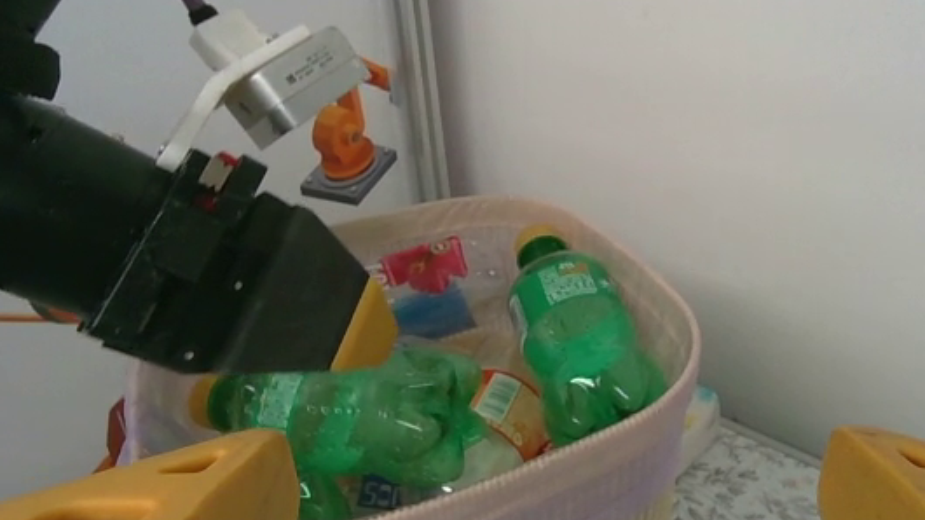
<question>In a photo editor, should I drag the green bottle located at (592, 367) right or left to bring it horizontally closer to the yellow cap located at (199, 393)?</question>
<answer>left</answer>
<question>For someone facing the camera, would it be right to tell them the yellow cap located at (199, 393) is on their right compared to the green bottle located at (592, 367)?</question>
<answer>yes</answer>
